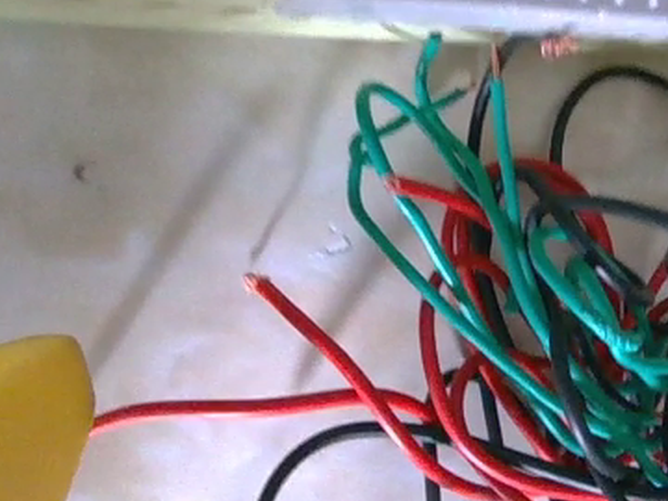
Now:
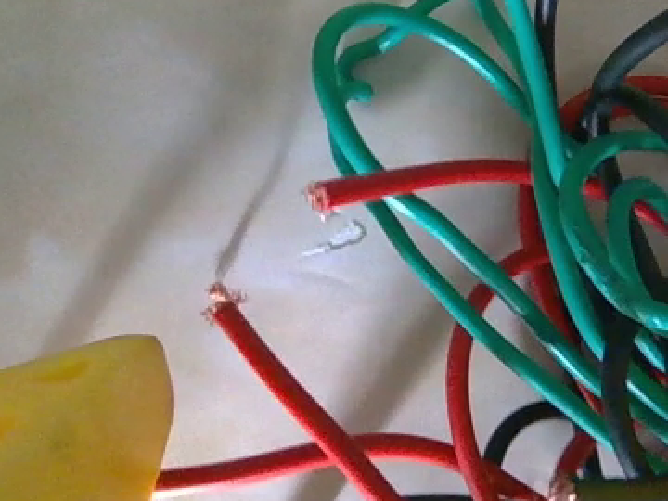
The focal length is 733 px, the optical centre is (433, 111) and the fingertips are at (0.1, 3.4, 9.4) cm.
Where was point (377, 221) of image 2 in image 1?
[366, 239]
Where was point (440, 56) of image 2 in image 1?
[409, 126]
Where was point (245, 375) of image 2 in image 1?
[269, 339]
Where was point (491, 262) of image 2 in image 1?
[448, 262]
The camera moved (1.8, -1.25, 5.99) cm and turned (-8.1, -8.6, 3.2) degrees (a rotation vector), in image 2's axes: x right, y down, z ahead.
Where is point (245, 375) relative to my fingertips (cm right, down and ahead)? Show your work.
Match in image 1: (269, 339)
Lens distortion: small
Corrected for the turn = (269, 339) rotated by (8.1, 8.6, -3.2) degrees = (395, 231)
Shift in x = 395 − 245 = 150 px
Pixels from centre = 395 − 433 = -38 px
Depth = (focal length × move right − pixels from centre × move ahead) / shift = (733 × 1.8 − (-38) × 5.99) / 150 = (1319.4 − (-227.62)) / 150 = 1547.02 / 150 = 10.3 cm
Right of the camera = (x − centre x) × depth / focal length = (245 − 433) × 10.3 / 733 = -2.6 cm
Down from the camera = (y − centre y) × depth / focal length = (375 − 111) × 10.3 / 733 = 3.7 cm
From the fingertips = (right, down, depth) − fingertips = (-2.6, 3.7, 10.3) − (0.1, 3.4, 9.4) = (-2.7, 0.3, 0.9) cm
Between the fingers? maybe
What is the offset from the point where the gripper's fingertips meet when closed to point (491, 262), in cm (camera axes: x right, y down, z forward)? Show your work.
Match in image 1: (448, 262)
Lens distortion: small
Corrected for the turn = (448, 262) rotated by (8.1, 8.6, -3.2) degrees = (564, 154)
Shift in y = 154 − 262 = -108 px
Pixels from centre = 154 − 111 = 43 px
Depth = (focal length × move down − pixels from centre × move ahead) / shift = (733 × (-1.25) − 43 × 5.99) / (-108) = (-916.25 − 257.57) / (-108) = -1173.82 / (-108) = 10.9 cm
Right of the camera = (x − centre x) × depth / focal length = (491 − 433) × 10.9 / 733 = 0.9 cm
Down from the camera = (y − centre y) × depth / focal length = (262 − 111) × 10.9 / 733 = 2.2 cm
From the fingertips = (right, down, depth) − fingertips = (0.9, 2.2, 10.9) − (0.1, 3.4, 9.4) = (0.8, -1.2, 1.5) cm
Between the fingers? no
